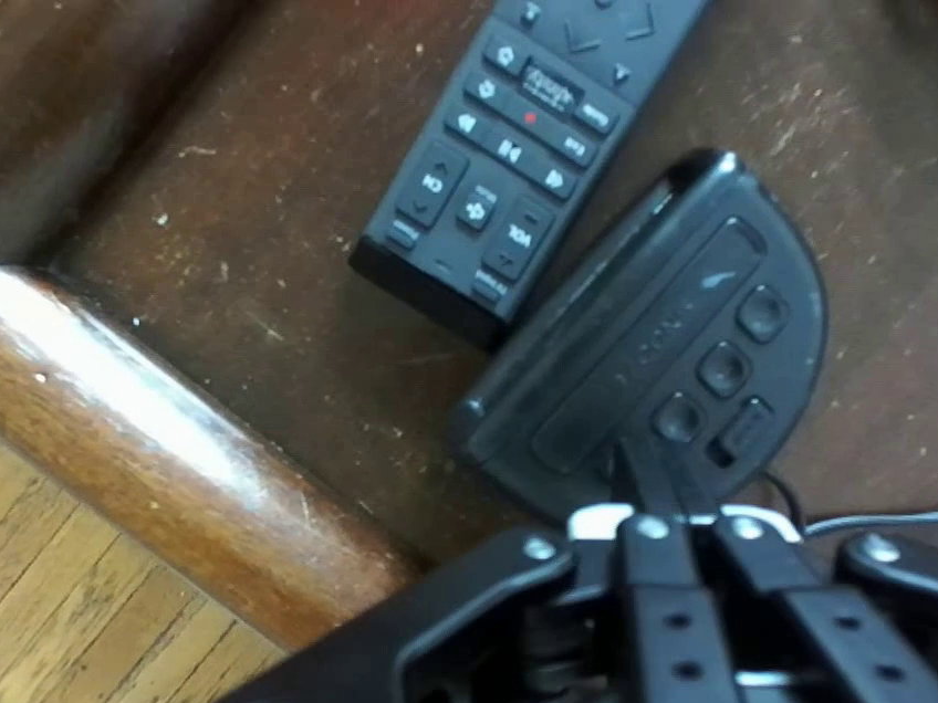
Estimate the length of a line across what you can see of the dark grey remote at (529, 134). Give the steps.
Actual size ≈ 4.3 cm
Edges: (448, 84), (598, 176)
Size in pixels = √((598 - 448)² + (176 - 84)²) = 176 px
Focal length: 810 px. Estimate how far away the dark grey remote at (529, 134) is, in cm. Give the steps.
Distance = focal length × actual size / size in pixels = 810 × 4.3 / 176 = 19.8 cm
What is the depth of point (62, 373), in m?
0.195
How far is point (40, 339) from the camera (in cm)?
19.7
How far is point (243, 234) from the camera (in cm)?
21.6
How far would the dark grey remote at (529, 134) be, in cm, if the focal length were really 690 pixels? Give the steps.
Distance = focal length × actual size / size in pixels = 690 × 4.3 / 176 = 16.9 cm
